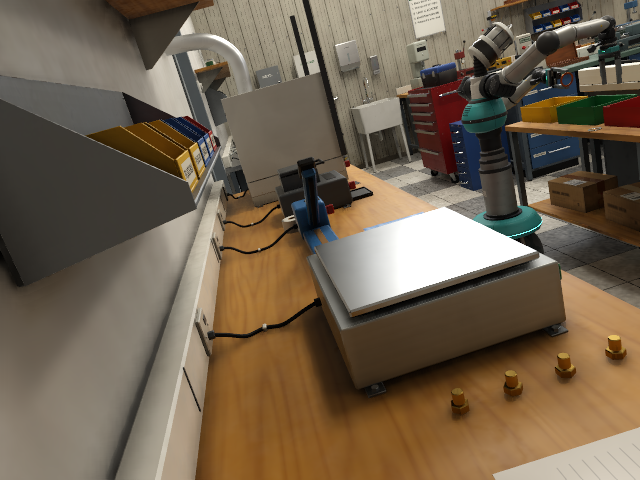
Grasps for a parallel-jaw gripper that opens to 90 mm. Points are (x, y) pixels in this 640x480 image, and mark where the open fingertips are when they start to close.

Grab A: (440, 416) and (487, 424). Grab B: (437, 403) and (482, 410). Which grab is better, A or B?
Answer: B

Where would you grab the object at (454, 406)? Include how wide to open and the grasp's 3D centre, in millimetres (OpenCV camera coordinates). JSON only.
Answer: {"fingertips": [[438, 402], [481, 411]], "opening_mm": 56, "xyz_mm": [169, 202, 621]}

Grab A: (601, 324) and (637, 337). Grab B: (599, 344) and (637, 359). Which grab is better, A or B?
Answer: B

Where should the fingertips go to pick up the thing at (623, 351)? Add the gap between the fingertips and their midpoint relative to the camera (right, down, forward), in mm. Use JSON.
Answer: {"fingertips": [[595, 361], [637, 343]], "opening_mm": 63, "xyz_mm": [370, 140, 639]}

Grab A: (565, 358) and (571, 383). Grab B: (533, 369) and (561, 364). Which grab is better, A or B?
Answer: A

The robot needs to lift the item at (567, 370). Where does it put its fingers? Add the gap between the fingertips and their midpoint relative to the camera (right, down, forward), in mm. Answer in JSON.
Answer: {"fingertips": [[542, 366], [587, 375]], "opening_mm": 53, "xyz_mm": [302, 161, 632]}

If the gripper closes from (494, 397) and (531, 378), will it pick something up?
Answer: Yes

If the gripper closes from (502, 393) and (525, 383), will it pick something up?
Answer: Yes

